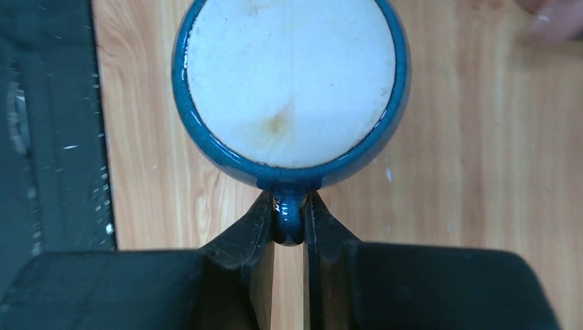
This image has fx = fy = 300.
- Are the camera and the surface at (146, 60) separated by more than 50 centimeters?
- nope
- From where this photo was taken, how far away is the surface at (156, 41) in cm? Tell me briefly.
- It's about 21.6 centimeters away.
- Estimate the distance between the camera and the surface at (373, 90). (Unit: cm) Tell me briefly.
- It's roughly 8.5 centimeters from the lens.
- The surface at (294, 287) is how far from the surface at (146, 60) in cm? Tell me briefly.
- roughly 20.2 centimeters
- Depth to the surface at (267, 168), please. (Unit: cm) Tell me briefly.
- Looks like 8.7 centimeters.
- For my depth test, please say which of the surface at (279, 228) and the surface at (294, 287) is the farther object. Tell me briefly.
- I think the surface at (294, 287).
